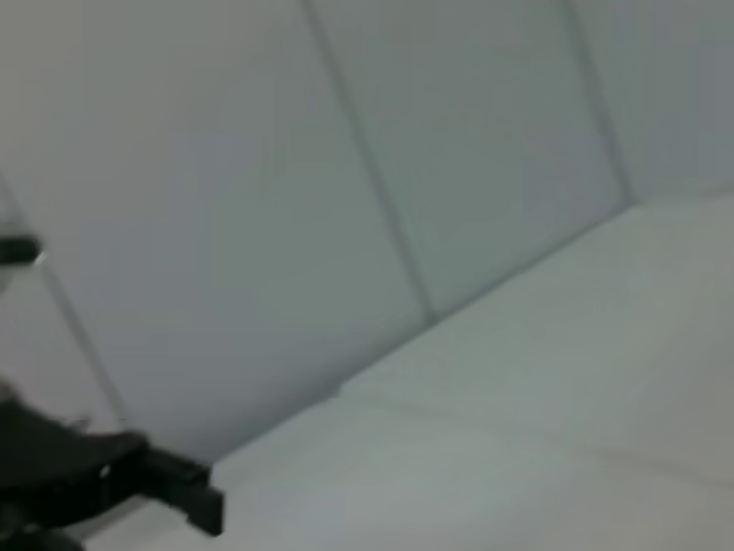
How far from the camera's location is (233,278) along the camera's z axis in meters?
0.925

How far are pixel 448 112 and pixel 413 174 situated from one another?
9.3 cm

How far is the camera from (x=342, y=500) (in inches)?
27.46

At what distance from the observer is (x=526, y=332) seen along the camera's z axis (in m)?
0.906

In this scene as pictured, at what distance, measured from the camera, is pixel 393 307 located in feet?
3.377

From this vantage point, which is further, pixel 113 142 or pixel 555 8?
pixel 555 8

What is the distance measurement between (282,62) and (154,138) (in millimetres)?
172

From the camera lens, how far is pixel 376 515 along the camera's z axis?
651 millimetres

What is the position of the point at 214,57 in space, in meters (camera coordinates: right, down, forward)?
(-0.164, -0.234, 0.900)

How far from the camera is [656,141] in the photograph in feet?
3.740

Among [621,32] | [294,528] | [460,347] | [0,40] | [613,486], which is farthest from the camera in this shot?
[621,32]

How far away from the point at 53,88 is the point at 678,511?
66.9cm

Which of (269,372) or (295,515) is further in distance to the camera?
(269,372)

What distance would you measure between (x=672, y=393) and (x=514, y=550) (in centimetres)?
20.9

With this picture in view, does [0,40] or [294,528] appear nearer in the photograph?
[294,528]

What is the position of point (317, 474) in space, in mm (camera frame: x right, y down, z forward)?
(-45, 183, 762)

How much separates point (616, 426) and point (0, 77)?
63.8 cm

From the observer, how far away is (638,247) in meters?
1.036

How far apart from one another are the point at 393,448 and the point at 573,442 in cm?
17.5

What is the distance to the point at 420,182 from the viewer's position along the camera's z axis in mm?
1038

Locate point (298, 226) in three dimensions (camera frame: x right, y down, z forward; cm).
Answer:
(-7.9, -5.6, 95.9)

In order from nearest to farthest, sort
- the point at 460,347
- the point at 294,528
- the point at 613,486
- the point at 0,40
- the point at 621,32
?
the point at 613,486, the point at 294,528, the point at 0,40, the point at 460,347, the point at 621,32

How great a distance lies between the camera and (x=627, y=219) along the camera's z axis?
1.161 metres
